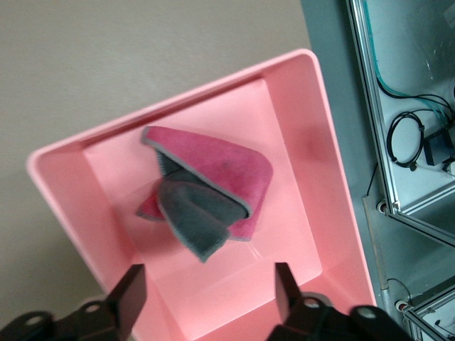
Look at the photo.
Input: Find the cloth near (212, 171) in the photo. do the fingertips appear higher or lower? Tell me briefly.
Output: In the photo, the fingertips appear lower than the cloth near (212, 171).
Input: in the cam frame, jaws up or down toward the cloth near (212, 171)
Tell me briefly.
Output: It has to go up to point at the cloth near (212, 171).
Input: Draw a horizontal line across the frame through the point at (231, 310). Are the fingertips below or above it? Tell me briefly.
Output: In the frame, the fingertips are above the point at (231, 310).
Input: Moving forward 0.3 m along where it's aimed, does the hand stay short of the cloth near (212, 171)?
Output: No
